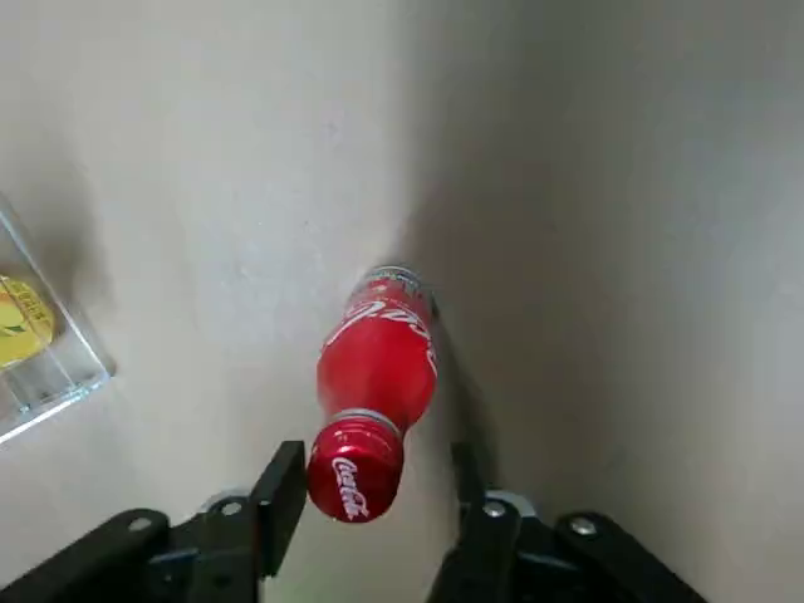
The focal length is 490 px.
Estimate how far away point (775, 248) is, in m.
0.293
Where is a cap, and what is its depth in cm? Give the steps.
Pixel: (358, 452)
Edges: (355, 417), (355, 521)
Apparent size = 521 − 417 = 104 px
True size ≈ 3.1 cm
Distance = focal length × true size ÷ apparent size = 490 × 3.1 ÷ 104 = 14.6 cm
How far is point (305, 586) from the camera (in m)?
0.387
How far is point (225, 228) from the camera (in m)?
0.307
